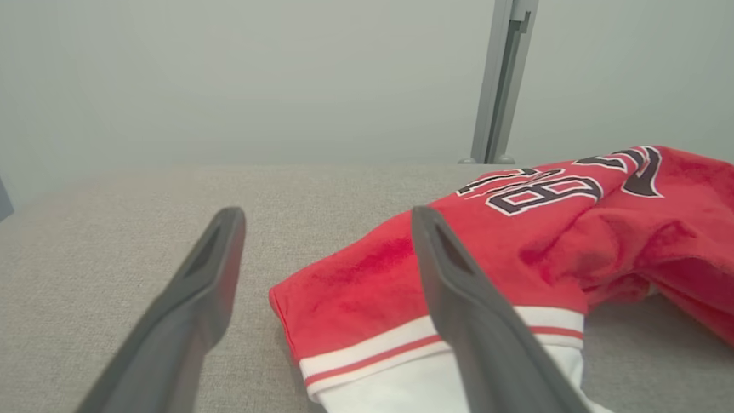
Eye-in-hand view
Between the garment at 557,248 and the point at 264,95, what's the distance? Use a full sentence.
The straight-line distance between the garment at 557,248 and the point at 264,95 is 61.2 cm.

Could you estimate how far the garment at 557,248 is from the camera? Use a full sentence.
From the viewpoint of this photo, the garment at 557,248 is 23.1 cm away.

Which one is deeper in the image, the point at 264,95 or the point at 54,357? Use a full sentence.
Between the point at 264,95 and the point at 54,357, the one that lies farther from the camera is the point at 264,95.

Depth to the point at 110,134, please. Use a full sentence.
Relative to the camera, the point at 110,134 sits at a depth of 74.2 cm.

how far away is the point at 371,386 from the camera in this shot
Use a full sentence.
The point at 371,386 has a depth from the camera of 21.1 cm.

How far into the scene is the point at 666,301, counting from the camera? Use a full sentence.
From the lens, the point at 666,301 is about 28.5 cm away.

